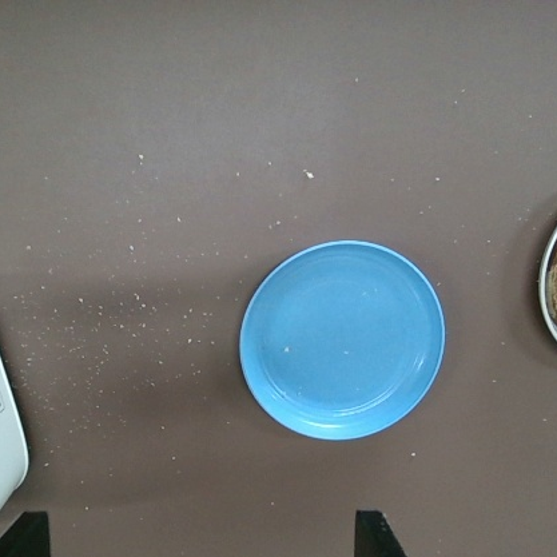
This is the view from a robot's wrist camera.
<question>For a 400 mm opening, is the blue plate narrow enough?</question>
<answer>Yes</answer>
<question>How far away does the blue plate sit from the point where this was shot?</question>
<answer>511 mm</answer>
